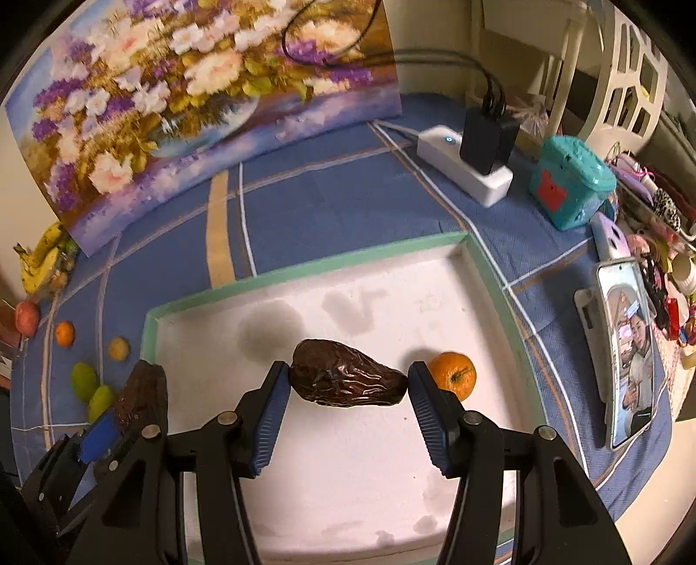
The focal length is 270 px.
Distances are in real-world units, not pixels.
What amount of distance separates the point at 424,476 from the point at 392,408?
56 mm

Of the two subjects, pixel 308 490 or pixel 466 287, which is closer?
pixel 308 490

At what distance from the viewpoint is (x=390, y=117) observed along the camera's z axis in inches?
13.00

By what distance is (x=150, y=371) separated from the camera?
13.1 cm

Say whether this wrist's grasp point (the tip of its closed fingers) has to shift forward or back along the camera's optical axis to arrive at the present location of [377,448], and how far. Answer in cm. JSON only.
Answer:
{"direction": "forward", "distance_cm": 3.1}

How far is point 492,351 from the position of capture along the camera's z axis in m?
0.178

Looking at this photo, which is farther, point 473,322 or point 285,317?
point 285,317

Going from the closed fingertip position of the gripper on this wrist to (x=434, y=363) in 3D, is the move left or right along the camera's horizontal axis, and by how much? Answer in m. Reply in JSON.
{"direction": "right", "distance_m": 0.054}

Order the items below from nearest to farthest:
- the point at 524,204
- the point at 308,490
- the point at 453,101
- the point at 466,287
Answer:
the point at 308,490 < the point at 466,287 < the point at 524,204 < the point at 453,101

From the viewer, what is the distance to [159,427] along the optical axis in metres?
0.062

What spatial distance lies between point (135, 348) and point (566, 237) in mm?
480

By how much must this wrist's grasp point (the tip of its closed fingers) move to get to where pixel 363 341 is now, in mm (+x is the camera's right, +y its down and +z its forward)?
(12, -5, 66)

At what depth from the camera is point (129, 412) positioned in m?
0.105

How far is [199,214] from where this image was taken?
0.281 metres

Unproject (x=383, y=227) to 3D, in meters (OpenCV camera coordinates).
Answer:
(0.034, -0.064, 0.236)

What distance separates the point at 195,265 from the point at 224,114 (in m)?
0.207

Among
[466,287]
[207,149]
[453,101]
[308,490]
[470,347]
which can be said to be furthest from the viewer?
[453,101]

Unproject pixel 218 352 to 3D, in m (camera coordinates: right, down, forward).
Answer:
(-0.108, 0.046, 0.203)

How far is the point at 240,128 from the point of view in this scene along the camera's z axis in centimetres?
28.3

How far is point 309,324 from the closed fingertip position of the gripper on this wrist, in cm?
8.3

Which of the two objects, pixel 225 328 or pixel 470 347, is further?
pixel 225 328

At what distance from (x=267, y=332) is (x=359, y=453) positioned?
0.116 m

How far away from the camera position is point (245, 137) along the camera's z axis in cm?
29.6

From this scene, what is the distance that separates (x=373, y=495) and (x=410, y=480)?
0.027 metres

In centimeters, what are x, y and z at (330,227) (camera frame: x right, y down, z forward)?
(-1.5, -6.6, 24.3)

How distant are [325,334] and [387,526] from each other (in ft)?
0.506

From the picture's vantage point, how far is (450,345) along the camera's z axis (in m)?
0.185
